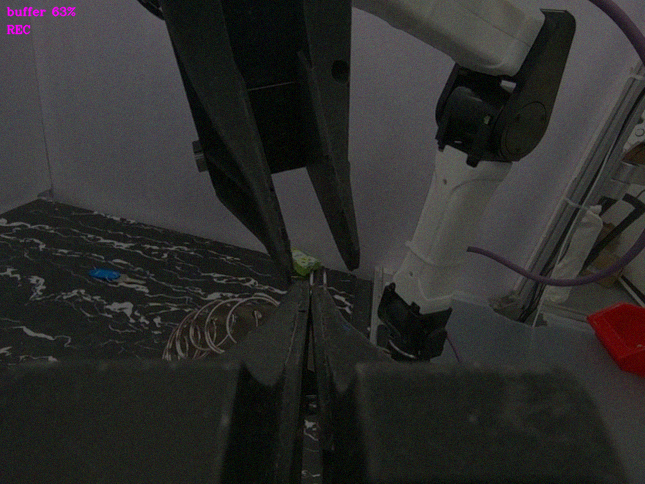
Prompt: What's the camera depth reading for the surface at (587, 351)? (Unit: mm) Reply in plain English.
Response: Estimated at 720 mm.

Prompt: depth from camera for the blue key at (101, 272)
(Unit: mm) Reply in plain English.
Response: Depth: 657 mm.

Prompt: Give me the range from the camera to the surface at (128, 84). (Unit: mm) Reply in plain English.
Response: Somewhere near 747 mm.

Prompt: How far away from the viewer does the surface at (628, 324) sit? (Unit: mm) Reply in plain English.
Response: Around 754 mm.

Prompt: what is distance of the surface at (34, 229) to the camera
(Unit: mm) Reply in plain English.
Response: I'd say 736 mm.

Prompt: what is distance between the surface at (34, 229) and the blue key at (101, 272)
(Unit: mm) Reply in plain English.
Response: Best guess: 202 mm.

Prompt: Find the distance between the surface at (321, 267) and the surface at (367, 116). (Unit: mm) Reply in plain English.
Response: Around 304 mm.

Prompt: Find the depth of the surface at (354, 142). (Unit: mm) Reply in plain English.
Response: I'd say 730 mm.

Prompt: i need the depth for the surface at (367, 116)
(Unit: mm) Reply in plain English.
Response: Maybe 703 mm.

